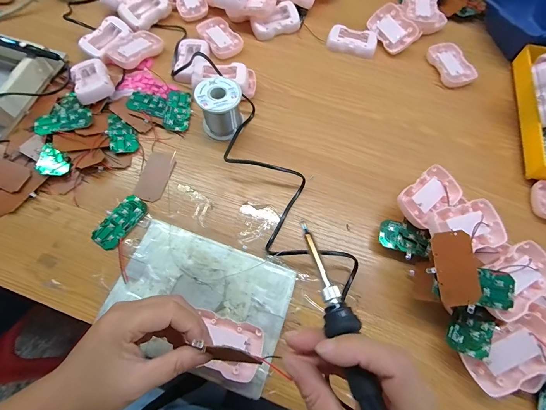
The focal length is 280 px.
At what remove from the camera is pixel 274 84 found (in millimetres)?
471

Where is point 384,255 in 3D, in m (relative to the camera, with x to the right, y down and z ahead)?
(0.142, 0.065, 0.355)

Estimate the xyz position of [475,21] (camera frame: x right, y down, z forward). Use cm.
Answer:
(38.6, -35.0, 53.0)

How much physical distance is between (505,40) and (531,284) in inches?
16.82

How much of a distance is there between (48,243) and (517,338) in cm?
55.1

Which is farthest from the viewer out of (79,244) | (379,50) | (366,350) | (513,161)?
(379,50)

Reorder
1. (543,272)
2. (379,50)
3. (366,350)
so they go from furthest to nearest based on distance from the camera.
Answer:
1. (379,50)
2. (543,272)
3. (366,350)

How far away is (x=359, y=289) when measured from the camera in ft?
1.116

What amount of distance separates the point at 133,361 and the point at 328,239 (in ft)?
0.815

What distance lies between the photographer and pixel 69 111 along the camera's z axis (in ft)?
1.350

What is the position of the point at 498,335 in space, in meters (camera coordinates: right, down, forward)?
(0.238, 0.138, 0.294)

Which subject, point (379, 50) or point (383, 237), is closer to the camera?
point (383, 237)

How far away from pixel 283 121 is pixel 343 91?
0.391 ft

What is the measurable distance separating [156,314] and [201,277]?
13.2cm

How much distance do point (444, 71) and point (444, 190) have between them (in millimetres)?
247

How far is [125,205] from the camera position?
1.223 ft

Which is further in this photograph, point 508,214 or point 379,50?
point 379,50

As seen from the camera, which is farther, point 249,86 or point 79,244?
point 249,86

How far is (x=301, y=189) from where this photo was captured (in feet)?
1.274

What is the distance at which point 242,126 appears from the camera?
0.425 metres

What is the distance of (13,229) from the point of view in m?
0.365

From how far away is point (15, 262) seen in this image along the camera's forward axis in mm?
348

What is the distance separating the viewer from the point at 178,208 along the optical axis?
378mm
